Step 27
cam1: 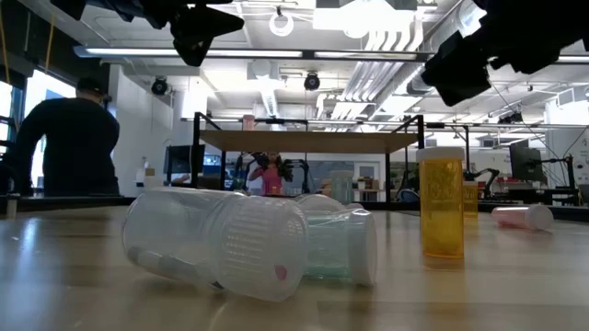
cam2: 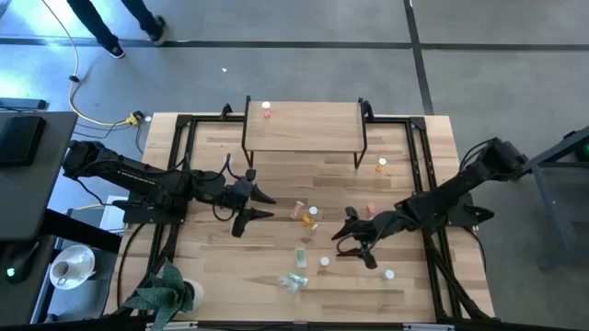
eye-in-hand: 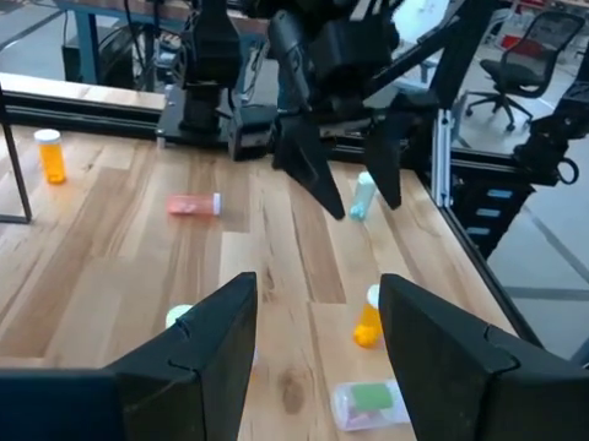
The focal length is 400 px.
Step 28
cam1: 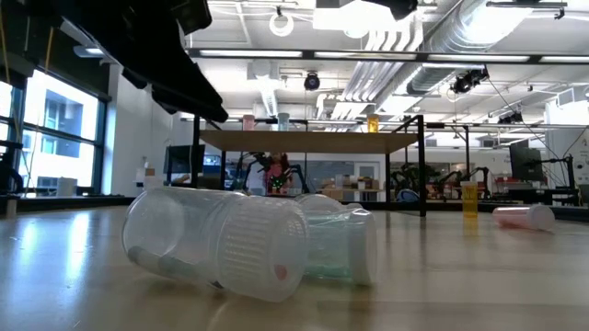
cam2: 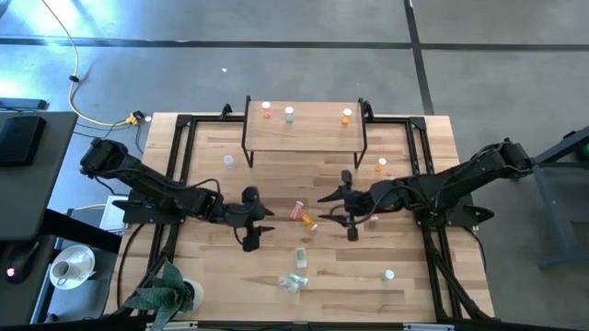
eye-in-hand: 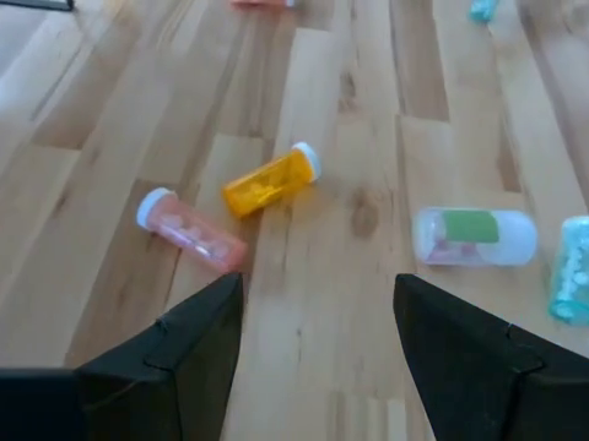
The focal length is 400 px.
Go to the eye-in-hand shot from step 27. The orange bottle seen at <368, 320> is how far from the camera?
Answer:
Approx. 0.37 meters.
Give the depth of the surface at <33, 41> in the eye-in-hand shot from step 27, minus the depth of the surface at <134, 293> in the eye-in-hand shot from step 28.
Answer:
2.79 meters.
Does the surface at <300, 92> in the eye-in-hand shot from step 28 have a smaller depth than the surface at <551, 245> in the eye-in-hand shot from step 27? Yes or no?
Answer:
Yes.
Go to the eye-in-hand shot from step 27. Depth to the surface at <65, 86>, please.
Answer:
Approx. 0.69 meters.
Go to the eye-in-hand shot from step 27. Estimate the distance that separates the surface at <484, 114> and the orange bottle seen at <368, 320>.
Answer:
Approx. 3.94 meters.
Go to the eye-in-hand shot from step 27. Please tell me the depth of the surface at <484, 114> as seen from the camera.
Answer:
Approx. 3.74 meters.
